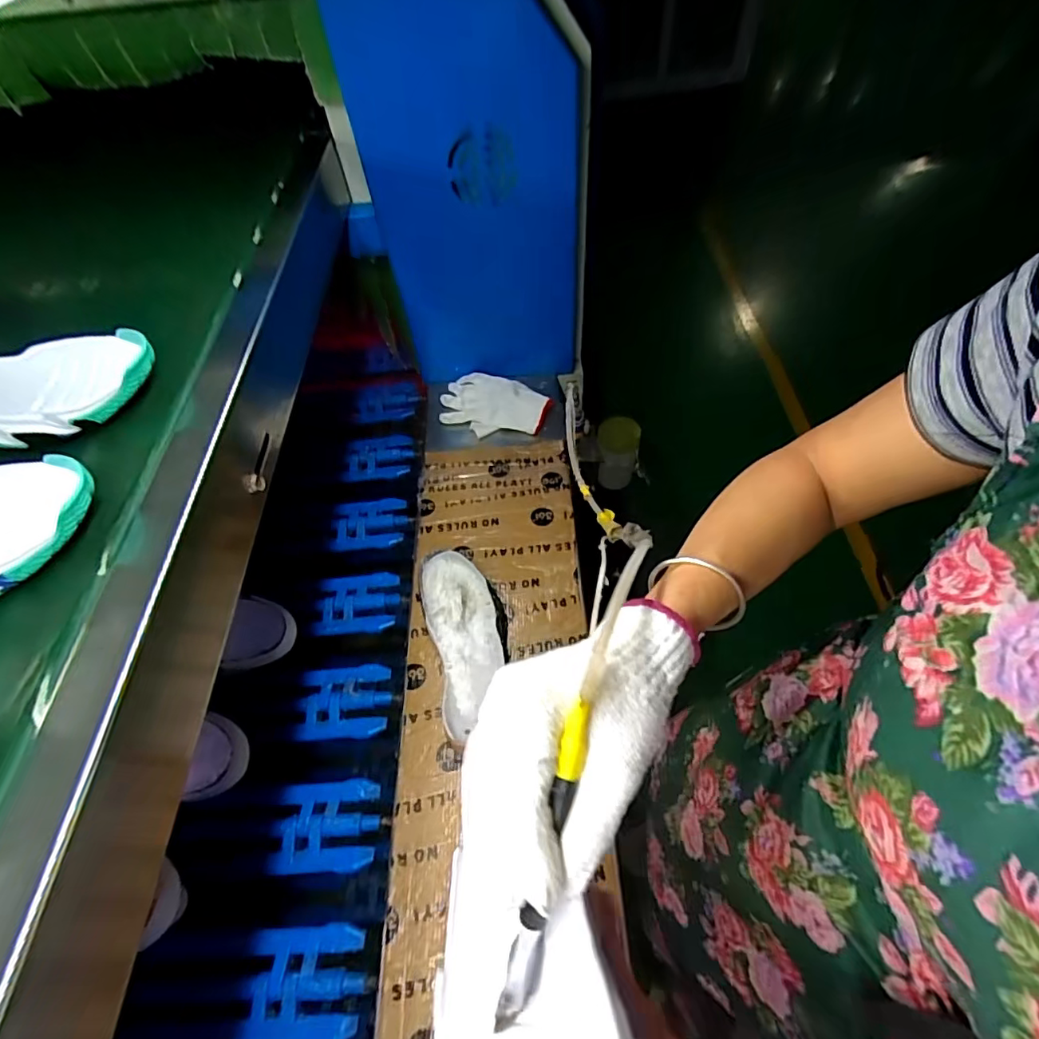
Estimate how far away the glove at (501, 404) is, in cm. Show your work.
Endpoints: (440, 396), (543, 419)
Actual size ≈ 18.5 cm
Size in pixels = sqrt((543 - 440)^2 + (419 - 396)^2) = 106 px
Focal length ≈ 530 px
Depth = focal length * actual size / size in pixels = 530 * 18.5 / 106 = 92.5 cm
